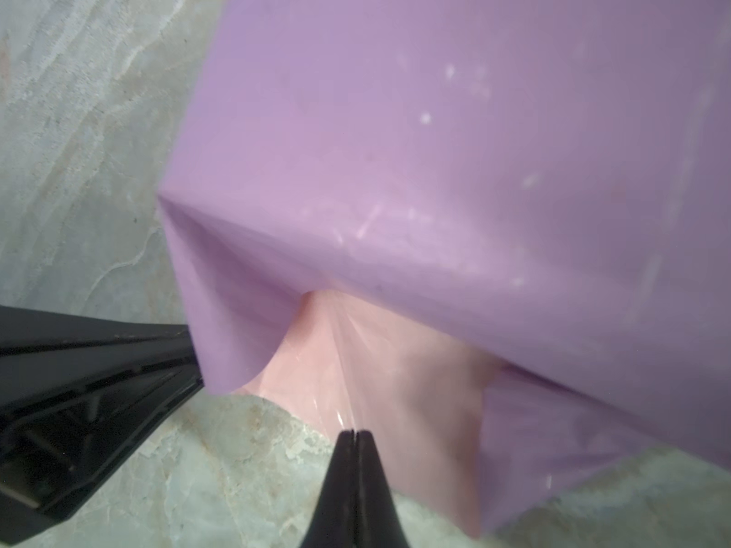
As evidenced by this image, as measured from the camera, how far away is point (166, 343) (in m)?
0.111

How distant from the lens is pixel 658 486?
0.320 feet

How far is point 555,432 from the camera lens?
0.106m

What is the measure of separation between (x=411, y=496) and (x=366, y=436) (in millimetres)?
49

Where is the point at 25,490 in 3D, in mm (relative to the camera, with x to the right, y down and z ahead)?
(-108, 64, 93)

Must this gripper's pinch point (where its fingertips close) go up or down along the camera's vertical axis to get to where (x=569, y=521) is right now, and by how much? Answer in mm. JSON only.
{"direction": "down", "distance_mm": 26}

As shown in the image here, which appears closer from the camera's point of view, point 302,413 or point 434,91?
point 434,91

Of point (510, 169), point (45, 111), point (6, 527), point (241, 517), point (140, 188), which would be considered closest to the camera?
point (510, 169)

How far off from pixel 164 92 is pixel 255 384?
0.168m

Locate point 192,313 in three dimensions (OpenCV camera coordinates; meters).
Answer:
(-0.050, 0.011, 0.087)

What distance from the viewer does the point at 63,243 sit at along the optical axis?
19.4cm

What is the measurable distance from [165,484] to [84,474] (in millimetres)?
58

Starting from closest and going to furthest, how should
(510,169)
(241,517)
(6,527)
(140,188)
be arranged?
1. (510,169)
2. (6,527)
3. (241,517)
4. (140,188)

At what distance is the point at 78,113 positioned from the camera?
201mm

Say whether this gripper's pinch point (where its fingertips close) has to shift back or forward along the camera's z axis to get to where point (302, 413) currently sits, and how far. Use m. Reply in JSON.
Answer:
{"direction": "forward", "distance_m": 0.039}

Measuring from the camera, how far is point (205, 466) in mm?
147

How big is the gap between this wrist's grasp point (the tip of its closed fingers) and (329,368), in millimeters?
41

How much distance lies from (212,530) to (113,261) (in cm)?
14.9

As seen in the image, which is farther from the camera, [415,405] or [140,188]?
[140,188]

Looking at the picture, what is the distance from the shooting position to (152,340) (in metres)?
0.110

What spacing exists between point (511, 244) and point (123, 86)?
25.1 centimetres

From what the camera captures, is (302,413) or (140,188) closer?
(302,413)

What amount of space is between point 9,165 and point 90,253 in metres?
0.122

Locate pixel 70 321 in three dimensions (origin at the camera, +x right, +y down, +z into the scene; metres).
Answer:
(-0.102, 0.015, 0.103)

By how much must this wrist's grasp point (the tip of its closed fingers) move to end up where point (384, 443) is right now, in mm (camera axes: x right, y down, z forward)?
(11, 12, 28)

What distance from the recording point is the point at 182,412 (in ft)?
0.503

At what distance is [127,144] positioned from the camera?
0.184 metres
